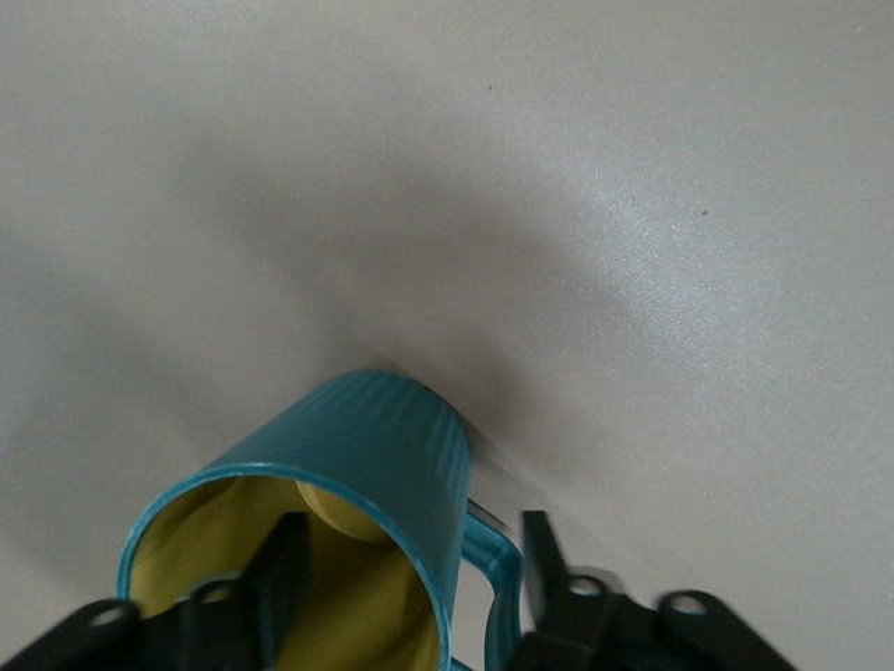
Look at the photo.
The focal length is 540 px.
Question: Fingertips: closer than 2.5 centimeters to the cup? Answer yes or no.
Answer: no

